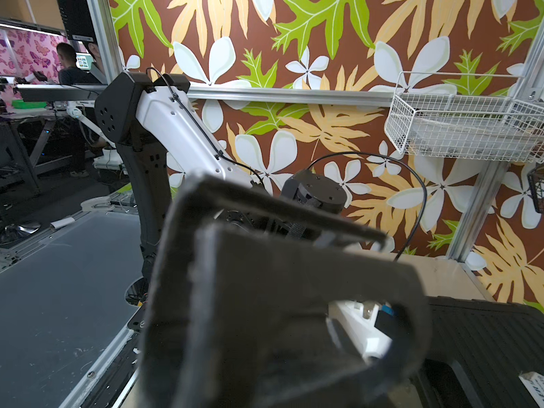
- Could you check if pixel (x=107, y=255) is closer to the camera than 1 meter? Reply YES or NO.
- YES.
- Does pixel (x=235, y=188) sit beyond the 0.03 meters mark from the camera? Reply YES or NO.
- YES.
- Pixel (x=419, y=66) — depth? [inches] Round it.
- Approx. 21 inches.
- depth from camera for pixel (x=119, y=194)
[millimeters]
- Approx. 1002 millimeters.
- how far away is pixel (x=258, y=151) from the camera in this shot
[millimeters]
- Approx. 685 millimeters.
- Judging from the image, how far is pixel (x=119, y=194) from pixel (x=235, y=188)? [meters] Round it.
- Approx. 1.14 meters.
